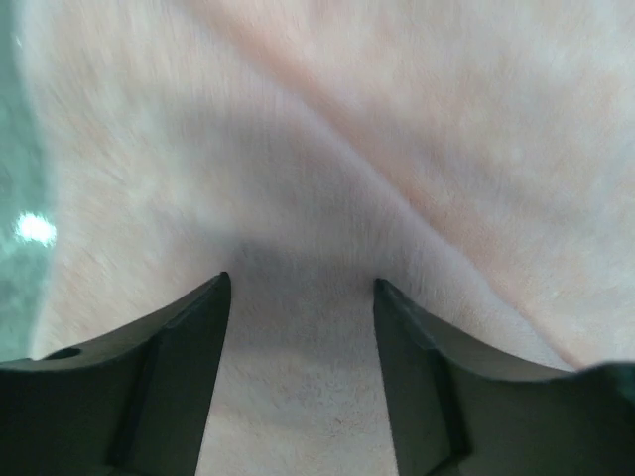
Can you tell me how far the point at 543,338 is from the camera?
19.7 cm

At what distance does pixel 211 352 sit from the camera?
0.129 metres

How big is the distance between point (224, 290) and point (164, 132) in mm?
62

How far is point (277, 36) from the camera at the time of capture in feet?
0.453

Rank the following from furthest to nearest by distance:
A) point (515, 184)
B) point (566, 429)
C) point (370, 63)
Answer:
point (515, 184) > point (370, 63) > point (566, 429)

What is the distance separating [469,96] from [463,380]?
130mm

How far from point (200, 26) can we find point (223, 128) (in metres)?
0.035

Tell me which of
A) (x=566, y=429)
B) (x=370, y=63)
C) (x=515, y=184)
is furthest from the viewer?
(x=515, y=184)

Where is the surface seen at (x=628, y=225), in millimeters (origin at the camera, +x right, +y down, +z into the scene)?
(152, -7, 187)

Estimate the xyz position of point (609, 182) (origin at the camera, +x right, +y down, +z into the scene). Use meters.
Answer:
(0.137, -0.027, 0.179)

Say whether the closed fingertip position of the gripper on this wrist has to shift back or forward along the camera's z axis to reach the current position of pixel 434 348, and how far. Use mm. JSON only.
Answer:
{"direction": "back", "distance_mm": 68}

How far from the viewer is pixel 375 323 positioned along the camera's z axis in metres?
0.159

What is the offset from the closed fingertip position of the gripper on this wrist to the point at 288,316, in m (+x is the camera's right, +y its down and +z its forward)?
(-0.006, 0.014, 0.014)

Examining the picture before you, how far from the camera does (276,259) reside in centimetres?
15.5

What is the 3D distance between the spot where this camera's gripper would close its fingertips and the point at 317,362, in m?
0.045

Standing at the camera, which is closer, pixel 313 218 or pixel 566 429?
pixel 566 429

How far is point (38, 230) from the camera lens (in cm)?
14.2

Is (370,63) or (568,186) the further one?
(568,186)

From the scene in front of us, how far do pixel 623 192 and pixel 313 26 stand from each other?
162 millimetres

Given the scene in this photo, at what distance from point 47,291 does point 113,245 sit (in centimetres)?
3.2

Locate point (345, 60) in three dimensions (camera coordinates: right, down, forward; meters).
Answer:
(0.011, -0.067, 0.144)

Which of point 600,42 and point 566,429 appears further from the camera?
point 600,42

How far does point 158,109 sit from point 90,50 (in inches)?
1.08

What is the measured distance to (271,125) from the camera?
145mm

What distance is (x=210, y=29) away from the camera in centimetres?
13.4

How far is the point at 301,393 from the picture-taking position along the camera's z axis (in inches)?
6.96

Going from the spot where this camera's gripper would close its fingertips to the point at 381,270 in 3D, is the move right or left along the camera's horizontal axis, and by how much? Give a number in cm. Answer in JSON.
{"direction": "right", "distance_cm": 3.3}
